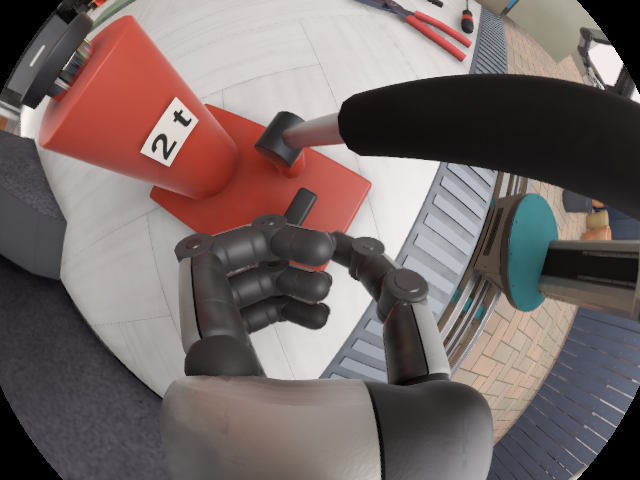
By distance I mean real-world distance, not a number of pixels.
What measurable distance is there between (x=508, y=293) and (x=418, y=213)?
61.5cm

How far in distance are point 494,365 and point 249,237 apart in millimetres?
1356

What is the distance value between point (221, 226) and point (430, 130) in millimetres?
176

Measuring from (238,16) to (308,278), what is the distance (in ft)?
1.325

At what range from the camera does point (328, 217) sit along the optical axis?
17.7 cm

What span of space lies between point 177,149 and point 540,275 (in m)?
0.980

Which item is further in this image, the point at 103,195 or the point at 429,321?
the point at 103,195

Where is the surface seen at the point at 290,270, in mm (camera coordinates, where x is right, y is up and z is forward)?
(-14, -14, 99)

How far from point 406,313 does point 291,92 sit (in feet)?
0.747

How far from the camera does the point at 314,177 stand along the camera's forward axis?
0.577ft

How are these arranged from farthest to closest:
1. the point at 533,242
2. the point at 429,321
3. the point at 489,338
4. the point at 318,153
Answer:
the point at 489,338 → the point at 533,242 → the point at 318,153 → the point at 429,321

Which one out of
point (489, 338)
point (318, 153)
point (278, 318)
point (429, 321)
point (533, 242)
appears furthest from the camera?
point (489, 338)

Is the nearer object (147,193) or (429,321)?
(429,321)

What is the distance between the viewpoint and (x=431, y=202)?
0.196m

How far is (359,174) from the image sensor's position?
0.191 m

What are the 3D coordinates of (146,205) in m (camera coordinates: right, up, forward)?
(-0.198, 0.039, 0.183)

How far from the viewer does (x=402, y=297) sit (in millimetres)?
81

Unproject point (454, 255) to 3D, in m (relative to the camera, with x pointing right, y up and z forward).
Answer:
(0.145, -0.017, 0.197)

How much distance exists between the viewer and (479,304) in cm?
68.9

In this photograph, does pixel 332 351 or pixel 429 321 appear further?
pixel 332 351

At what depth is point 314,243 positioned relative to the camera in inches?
3.19

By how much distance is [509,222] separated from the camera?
1.562ft

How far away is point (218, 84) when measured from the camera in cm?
18.4
